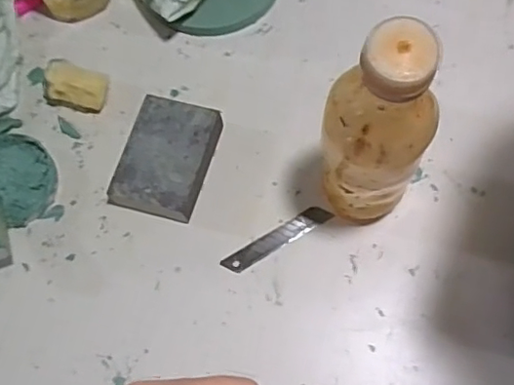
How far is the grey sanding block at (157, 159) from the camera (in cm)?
47.8
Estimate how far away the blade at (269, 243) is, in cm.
47.6
